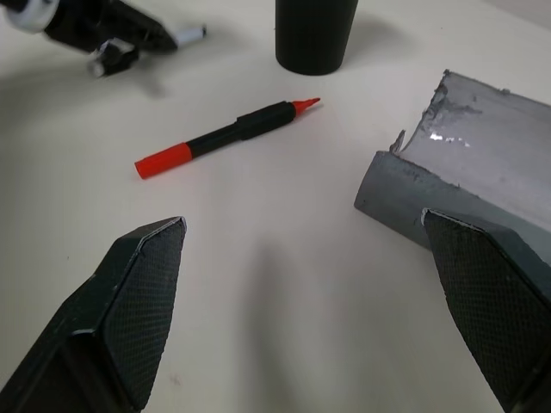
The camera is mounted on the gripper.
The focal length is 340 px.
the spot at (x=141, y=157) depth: 210 mm
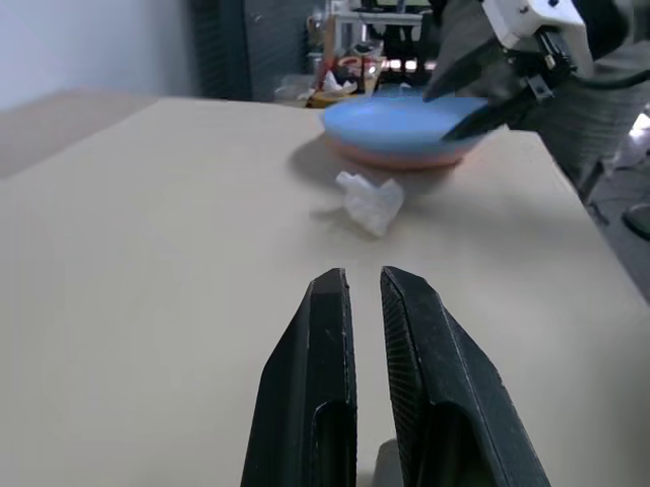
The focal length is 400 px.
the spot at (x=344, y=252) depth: 310 mm
